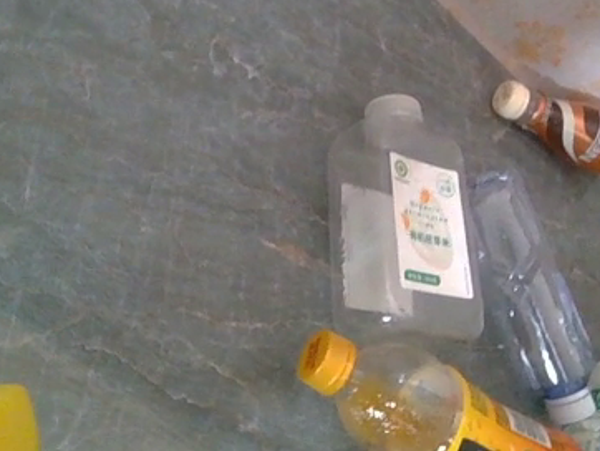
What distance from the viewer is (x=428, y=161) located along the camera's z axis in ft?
1.369

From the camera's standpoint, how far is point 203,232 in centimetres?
37.2

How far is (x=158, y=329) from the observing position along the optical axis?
1.124 ft

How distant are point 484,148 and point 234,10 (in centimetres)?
24.3

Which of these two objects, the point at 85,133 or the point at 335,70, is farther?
the point at 335,70

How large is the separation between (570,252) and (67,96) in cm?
43.4

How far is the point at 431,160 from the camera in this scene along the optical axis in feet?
1.378

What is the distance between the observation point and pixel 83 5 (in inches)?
14.65

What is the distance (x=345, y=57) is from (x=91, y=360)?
0.282m

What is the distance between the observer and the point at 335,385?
342 millimetres

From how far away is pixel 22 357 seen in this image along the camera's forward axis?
0.305 metres

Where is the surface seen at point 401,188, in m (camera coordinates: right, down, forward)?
(0.063, -0.023, 0.397)

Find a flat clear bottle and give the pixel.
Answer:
[403, 234]

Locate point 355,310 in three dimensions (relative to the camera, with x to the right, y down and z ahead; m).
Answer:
(0.032, 0.047, 0.371)

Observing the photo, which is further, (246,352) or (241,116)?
(241,116)

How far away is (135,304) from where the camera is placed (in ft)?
1.114

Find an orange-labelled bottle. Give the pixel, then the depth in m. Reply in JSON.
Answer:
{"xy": [461, 425], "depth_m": 0.352}

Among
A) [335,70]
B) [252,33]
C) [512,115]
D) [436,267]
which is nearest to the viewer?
[436,267]

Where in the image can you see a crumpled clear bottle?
(527, 300)

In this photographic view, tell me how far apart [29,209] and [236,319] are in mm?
121
